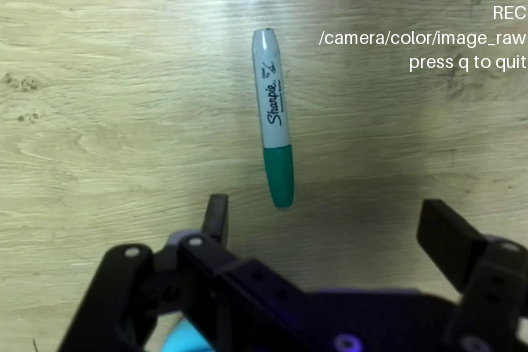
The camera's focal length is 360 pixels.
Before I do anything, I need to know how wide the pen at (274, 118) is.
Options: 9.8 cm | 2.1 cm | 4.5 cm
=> 2.1 cm
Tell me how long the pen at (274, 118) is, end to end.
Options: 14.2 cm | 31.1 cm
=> 14.2 cm
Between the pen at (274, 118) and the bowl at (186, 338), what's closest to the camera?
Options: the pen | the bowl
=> the pen
